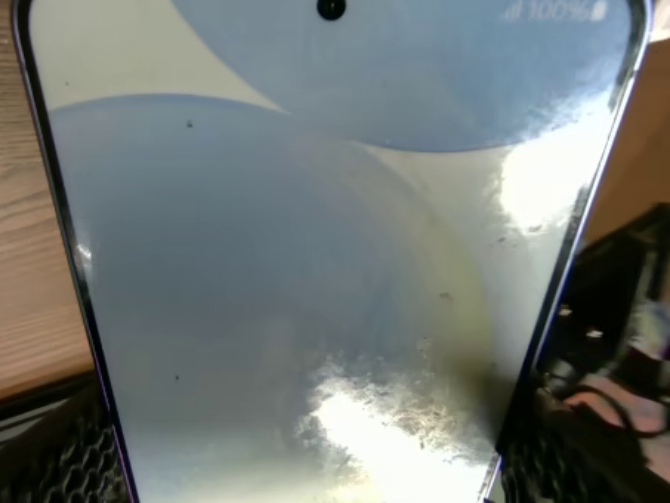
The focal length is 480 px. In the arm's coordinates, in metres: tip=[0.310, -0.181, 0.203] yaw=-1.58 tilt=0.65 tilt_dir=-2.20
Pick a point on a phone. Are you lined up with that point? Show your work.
Phone: pixel (326, 133)
Going straight down, the gripper lands at: (287, 407)
Error right in the picture ≈ 0.011 m
Error up in the picture ≈ 0.055 m
Picture right, in the arm's axes = (cos(yaw), sin(yaw)) = (cos(-1.58), sin(-1.58)) = (-0.009, -1.000)
Picture up, in the arm's axes = (-sin(yaw), cos(yaw)) = (1.000, -0.009)
Move = error right × picture right + error up × picture up = 0.011 × (-0.009, -1.000) + 0.055 × (1.000, -0.009) = (0.055, -0.011) m
Goal = tip + move = (0.310, -0.181) + (0.055, -0.011) = (0.365, -0.192) m
Distance to move = √(0.055² + (-0.011)²) = 0.056 m
Lined up (within 0.02 m)? 0.056 ≥ 0.02, so no
